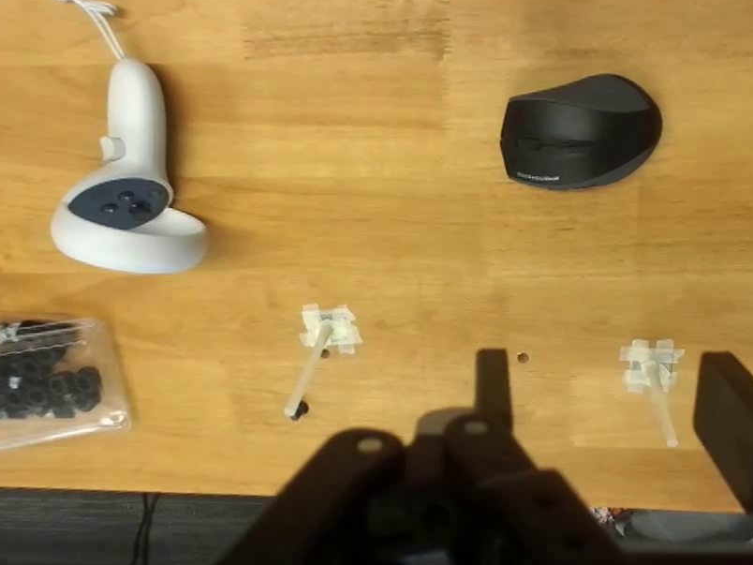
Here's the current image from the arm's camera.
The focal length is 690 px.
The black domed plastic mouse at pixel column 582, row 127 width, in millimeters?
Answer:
It measures about 66 mm.
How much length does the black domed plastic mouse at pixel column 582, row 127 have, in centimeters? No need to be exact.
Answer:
I'd say 10 cm.
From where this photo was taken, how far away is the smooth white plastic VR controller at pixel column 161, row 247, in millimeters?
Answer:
The smooth white plastic VR controller at pixel column 161, row 247 sits about 448 mm away.
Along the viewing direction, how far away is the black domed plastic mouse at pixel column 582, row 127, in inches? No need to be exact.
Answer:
Roughly 17 in from the viewpoint.
